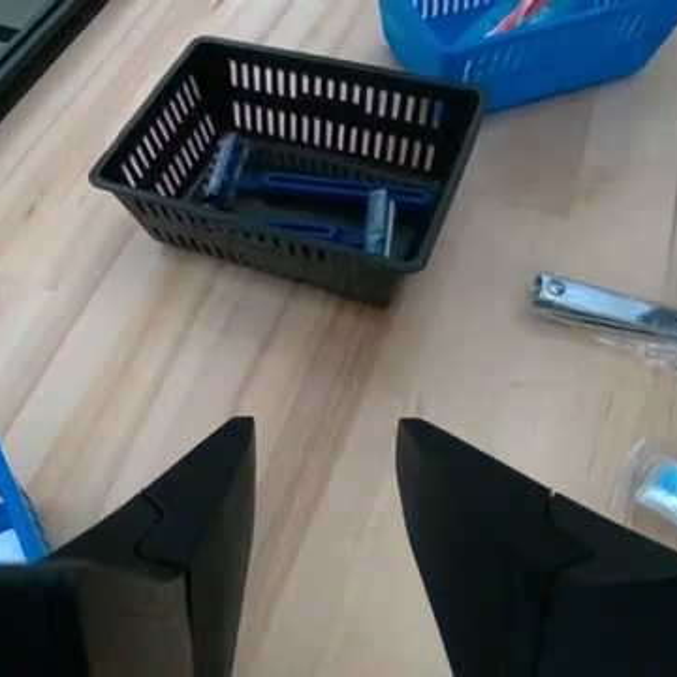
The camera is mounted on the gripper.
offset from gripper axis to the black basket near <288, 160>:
left by 0.3 cm, then up by 3.6 cm
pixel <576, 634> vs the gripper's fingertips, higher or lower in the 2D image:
lower
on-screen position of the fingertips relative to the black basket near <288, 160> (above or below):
below
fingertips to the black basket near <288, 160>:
25.7 cm
